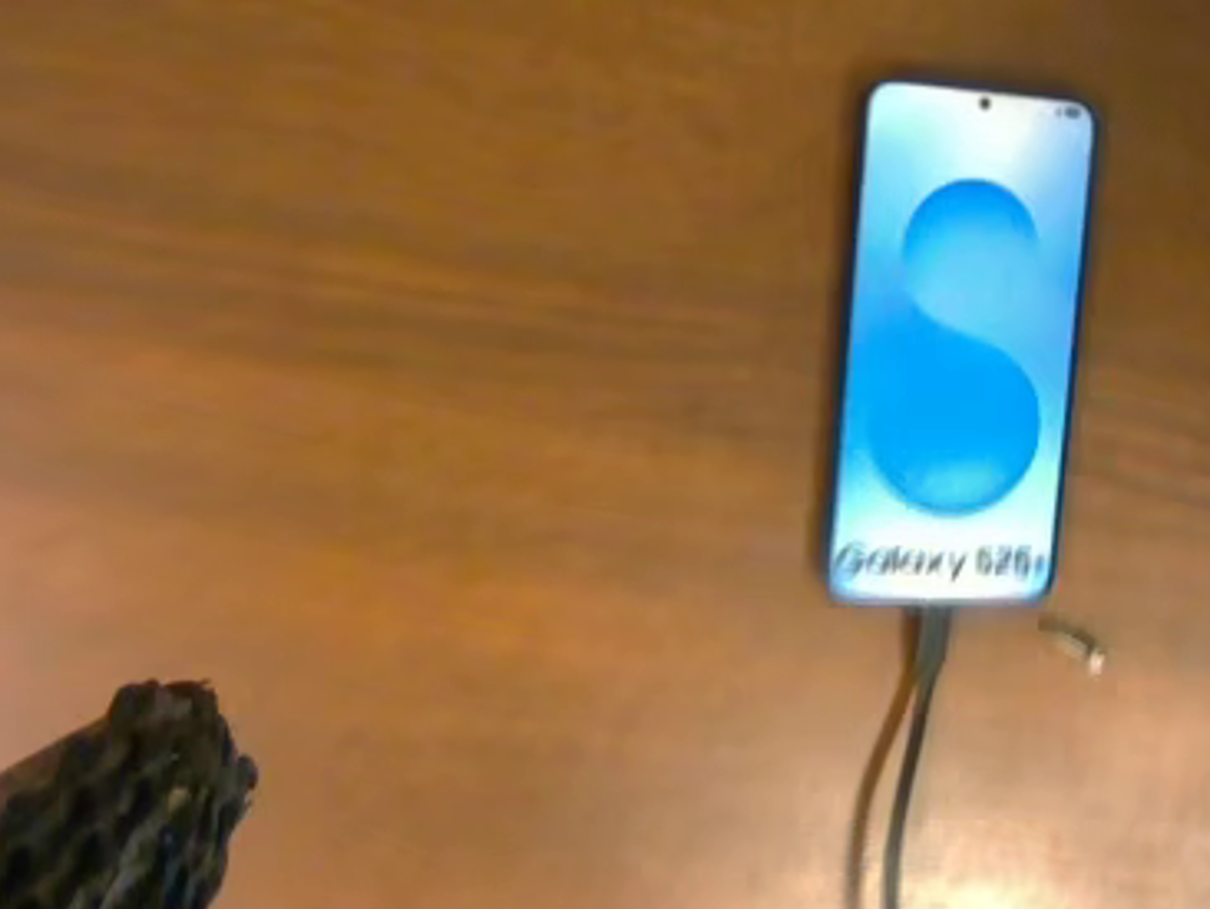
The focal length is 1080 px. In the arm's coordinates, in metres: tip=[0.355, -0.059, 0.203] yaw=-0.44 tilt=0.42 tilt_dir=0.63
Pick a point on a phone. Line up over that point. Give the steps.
Phone: at (980, 173)
Where the gripper would land: (586, 408)
Offset right in the image ~ 0.115 m
Offset up in the image ~ 0.070 m
Image right, in the arm's axes = (cos(yaw), sin(yaw)) = (cos(-0.44), sin(-0.44)) = (0.905, -0.426)
Image up, in the arm's axes = (-sin(yaw), cos(yaw)) = (0.426, 0.905)
Move = offset right * image right + offset up * image up = 0.115 * (0.905, -0.426) + 0.070 * (0.426, 0.905) = (0.134, 0.014) m
New position = tip + move = (0.355, -0.059) + (0.134, 0.014) = (0.489, -0.045) m
Distance to move = sqrt(0.134**2 + 0.014**2) = 0.135 m
Lined up already (within 0.02 m)? 0.135 >= 0.02, so no
